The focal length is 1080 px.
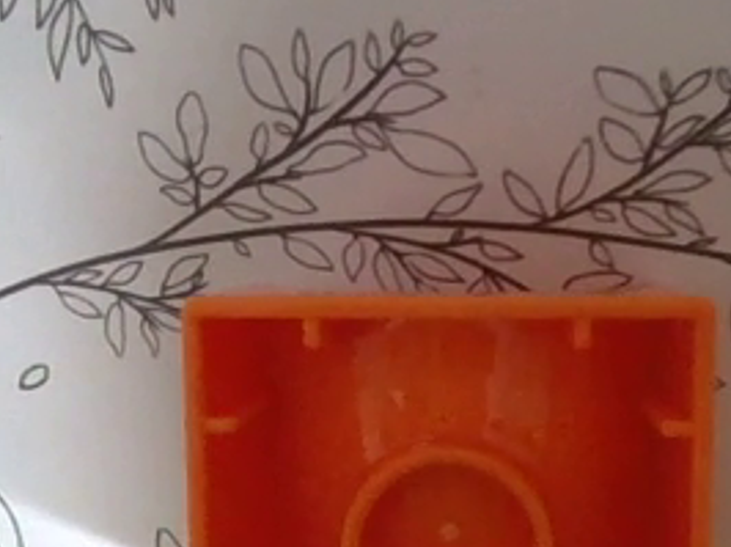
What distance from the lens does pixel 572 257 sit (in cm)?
8.2

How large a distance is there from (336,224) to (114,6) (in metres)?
0.025

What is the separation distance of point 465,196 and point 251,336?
0.066 ft

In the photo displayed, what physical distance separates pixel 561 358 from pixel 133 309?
0.134 feet

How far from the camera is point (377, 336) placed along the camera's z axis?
76mm

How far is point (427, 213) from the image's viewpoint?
0.277 ft

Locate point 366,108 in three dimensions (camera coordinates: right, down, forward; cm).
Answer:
(0.0, -1.3, 8.3)

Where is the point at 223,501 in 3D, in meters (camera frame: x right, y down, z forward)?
(-0.009, 0.015, 0.073)

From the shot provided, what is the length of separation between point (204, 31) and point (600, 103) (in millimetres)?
31

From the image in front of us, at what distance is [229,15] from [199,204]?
1.6 cm

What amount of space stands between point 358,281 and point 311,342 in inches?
0.68

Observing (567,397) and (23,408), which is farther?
(23,408)

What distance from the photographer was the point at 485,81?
0.260ft

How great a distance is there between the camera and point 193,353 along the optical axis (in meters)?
0.071

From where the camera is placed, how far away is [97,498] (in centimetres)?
10.6

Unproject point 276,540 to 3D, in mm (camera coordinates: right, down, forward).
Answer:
(-6, 20, 79)

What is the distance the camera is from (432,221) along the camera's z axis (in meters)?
0.084

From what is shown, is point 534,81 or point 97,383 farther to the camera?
point 97,383

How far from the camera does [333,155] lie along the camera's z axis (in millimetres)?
85

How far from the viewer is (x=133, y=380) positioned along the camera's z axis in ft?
0.326
